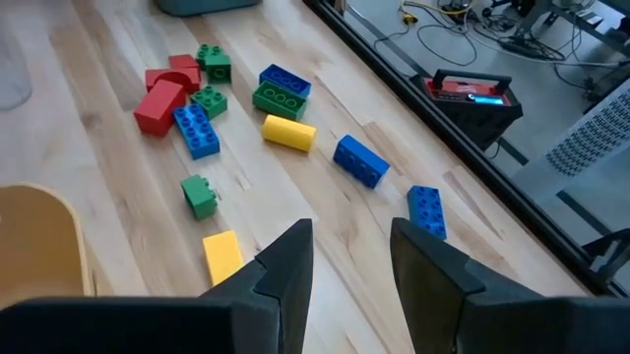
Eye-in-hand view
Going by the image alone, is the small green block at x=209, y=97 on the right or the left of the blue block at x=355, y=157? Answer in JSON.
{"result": "left"}
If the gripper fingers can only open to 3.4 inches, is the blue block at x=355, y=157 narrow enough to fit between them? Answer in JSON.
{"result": true}
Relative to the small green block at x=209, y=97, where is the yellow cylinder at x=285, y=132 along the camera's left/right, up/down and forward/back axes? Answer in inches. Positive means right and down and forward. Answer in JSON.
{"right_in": 3.8, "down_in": 1.8, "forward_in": -0.5}
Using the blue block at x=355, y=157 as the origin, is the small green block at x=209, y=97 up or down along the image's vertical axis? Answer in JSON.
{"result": "up"}
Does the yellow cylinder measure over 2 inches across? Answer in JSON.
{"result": false}
